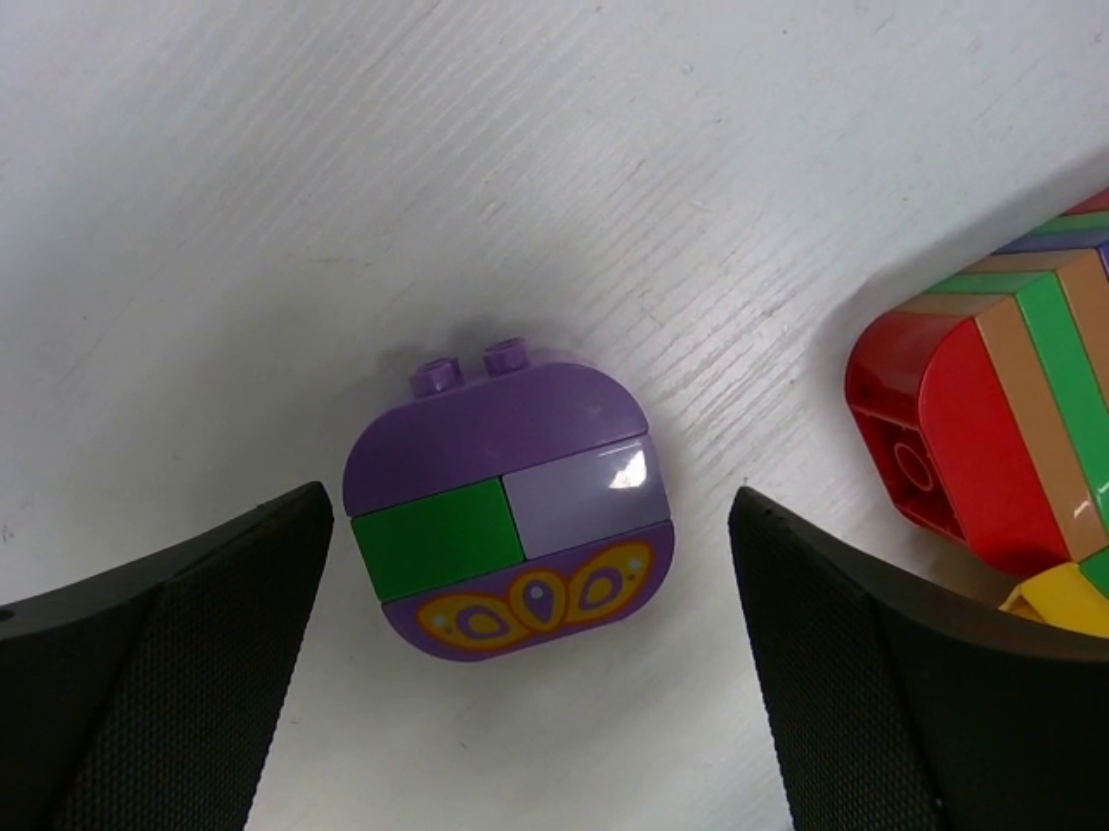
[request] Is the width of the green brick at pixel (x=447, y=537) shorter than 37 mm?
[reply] Yes
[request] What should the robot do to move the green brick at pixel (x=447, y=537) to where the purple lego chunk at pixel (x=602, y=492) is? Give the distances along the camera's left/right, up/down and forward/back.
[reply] 32 mm right, then 9 mm up, then 1 mm forward
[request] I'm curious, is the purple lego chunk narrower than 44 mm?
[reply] Yes
